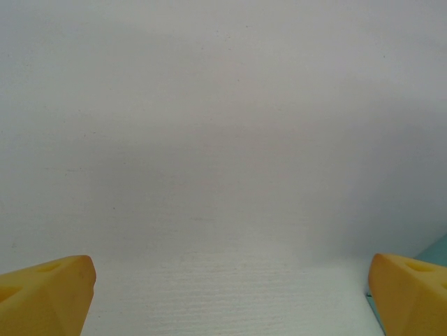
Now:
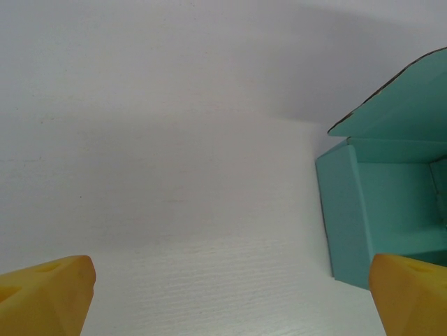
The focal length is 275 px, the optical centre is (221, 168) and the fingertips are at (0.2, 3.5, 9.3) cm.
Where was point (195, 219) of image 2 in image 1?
[219, 238]
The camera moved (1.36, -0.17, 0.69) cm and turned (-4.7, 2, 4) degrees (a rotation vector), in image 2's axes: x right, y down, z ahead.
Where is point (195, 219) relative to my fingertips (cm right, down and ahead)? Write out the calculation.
Same point in image 1: (219, 238)
Lens distortion: small
Without the rotation = (219, 238) rotated by (4.7, -2, -4) degrees = (214, 215)
Shift in x = 214 - 195 = 19 px
Pixels from centre = 214 - 221 = -7 px
Depth = (focal length * move right - pixels from centre * move ahead) / shift = (275 * 1.36 - (-7) * 0.69) / 19 = (374 - (-4.83)) / 19 = 378.83 / 19 = 19.9 cm
Right of the camera = (x - centre x) * depth / focal length = (195 - 221) * 19.9 / 275 = -1.9 cm
Down from the camera = (y - centre y) * depth / focal length = (219 - 168) * 19.9 / 275 = 3.7 cm
Offset = (right, down, depth) - fingertips = (-1.9, 3.7, 19.9) - (0.2, 3.5, 9.3) = (-2.1, 0.2, 10.6) cm
Between the fingers? no
